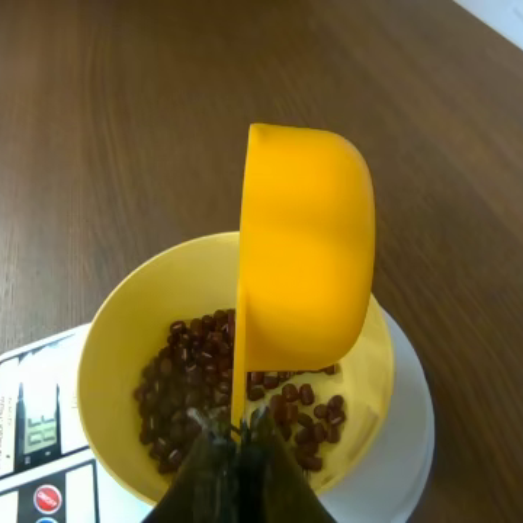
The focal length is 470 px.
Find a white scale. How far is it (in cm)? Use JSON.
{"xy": [45, 484], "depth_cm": 21.7}
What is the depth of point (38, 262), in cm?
33.4
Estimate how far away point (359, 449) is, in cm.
15.9
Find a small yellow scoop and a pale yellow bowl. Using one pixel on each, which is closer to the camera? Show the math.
Small yellow scoop: pixel (307, 193), depth ≈ 10.1 cm
Pale yellow bowl: pixel (182, 285), depth ≈ 22.2 cm
Depths: 10.1 < 22.2
Answer: small yellow scoop
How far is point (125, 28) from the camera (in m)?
0.572
